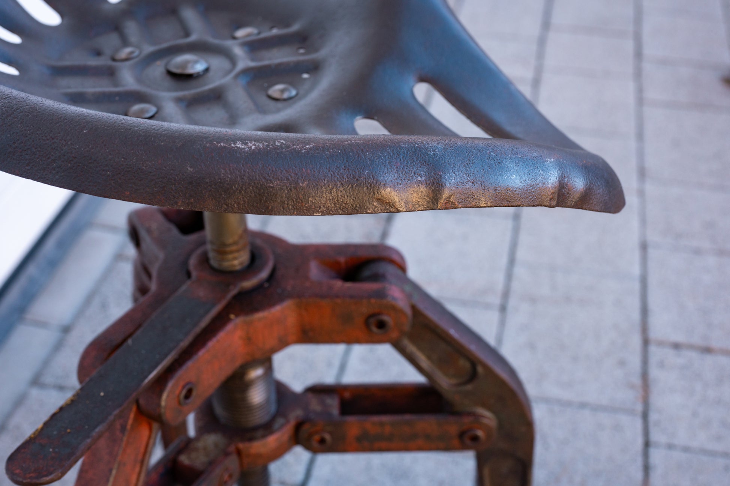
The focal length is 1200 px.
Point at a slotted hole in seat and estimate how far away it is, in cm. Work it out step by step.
Position in the image: (446, 111)
Edge pixels: (413, 86), (489, 137)
Size in pixels = √((489 - 413)² + (137 - 86)²) = 92 px
Actual size ≈ 6.5 cm
Distance = focal length × actual size / size in pixels = 1200 × 6.5 / 92 = 84.8 cm
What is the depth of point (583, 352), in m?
0.66
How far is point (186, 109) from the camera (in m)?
0.42
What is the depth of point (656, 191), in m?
0.78
